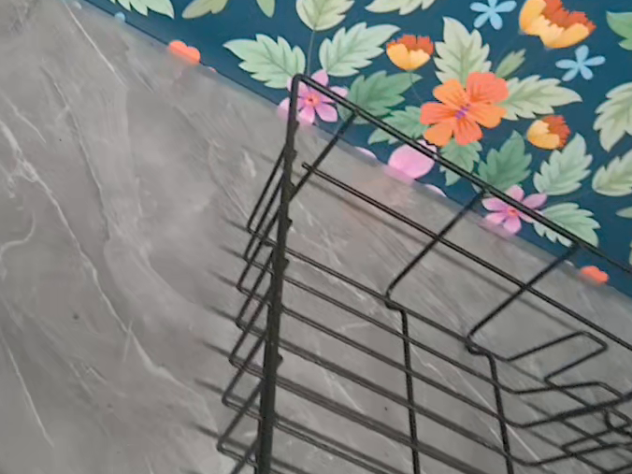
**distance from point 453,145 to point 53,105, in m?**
About 0.402 metres

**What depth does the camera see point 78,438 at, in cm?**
About 32.7 centimetres

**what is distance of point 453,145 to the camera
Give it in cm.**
About 66.9 centimetres

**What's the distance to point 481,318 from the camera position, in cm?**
About 56.2 centimetres

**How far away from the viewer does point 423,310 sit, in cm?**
About 55.9 centimetres

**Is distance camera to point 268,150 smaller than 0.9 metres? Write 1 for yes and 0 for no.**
1

